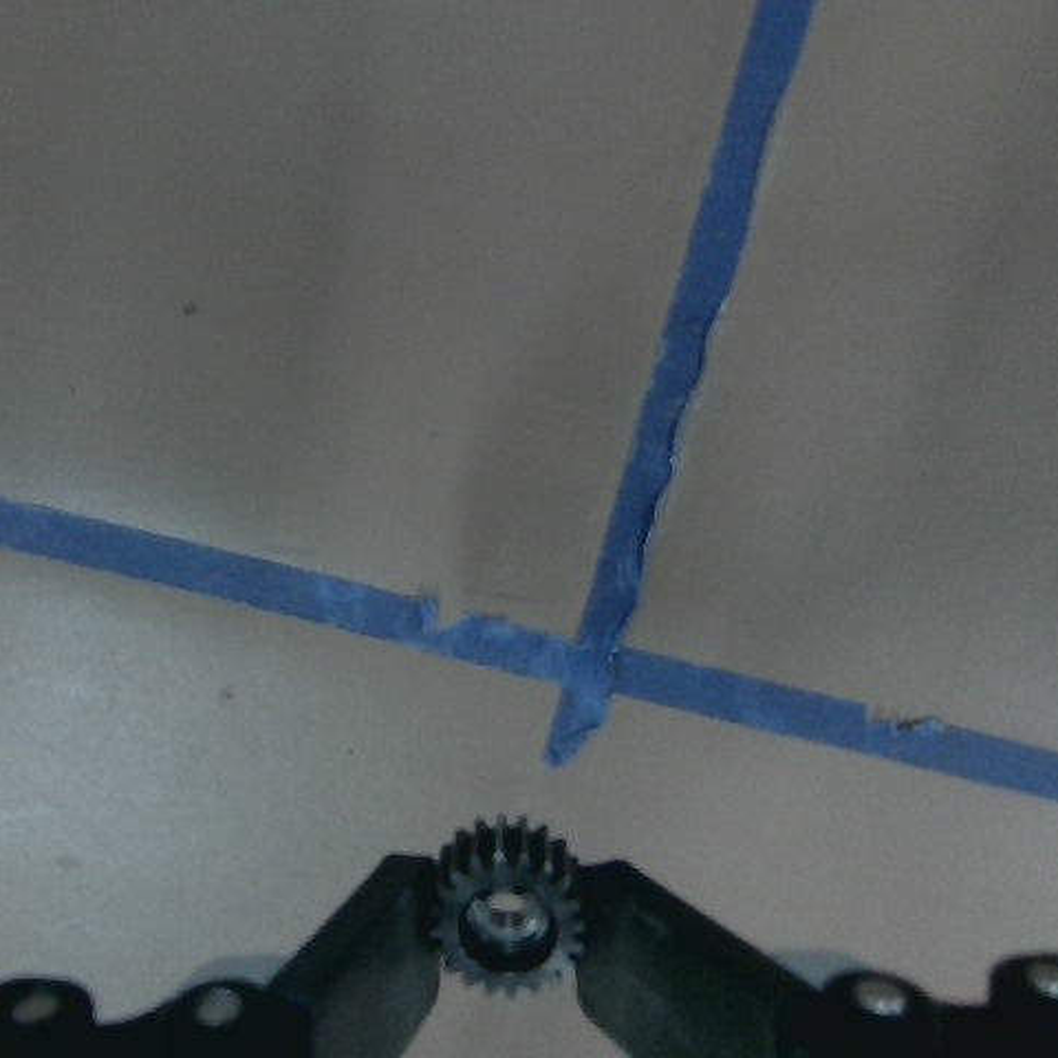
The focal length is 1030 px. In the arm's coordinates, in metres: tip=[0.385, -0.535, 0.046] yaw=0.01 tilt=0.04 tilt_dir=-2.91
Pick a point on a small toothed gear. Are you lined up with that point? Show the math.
Small toothed gear: pixel (505, 931)
Going straight down, the gripper lands at: (500, 898)
Error right in the image ≈ 0.000 m
Error up in the image ≈ 0.003 m
Image right, in the arm's axes = (cos(yaw), sin(yaw)) = (cos(0.01), sin(0.01)) = (1.000, 0.010)
Image up, in the arm's axes = (-sin(yaw), cos(yaw)) = (-0.010, 1.000)
Move = error right × image right + error up × image up = 0.000 × (1.000, 0.010) + 0.003 × (-0.010, 1.000) = (0.000, 0.003) m
New position = tip + move = (0.385, -0.535) + (0.000, 0.003) = (0.385, -0.532) m
Distance to move = √(0.000² + 0.003²) = 0.003 m
Lined up (within 0.02 m)? 0.003 < 0.02, so yes
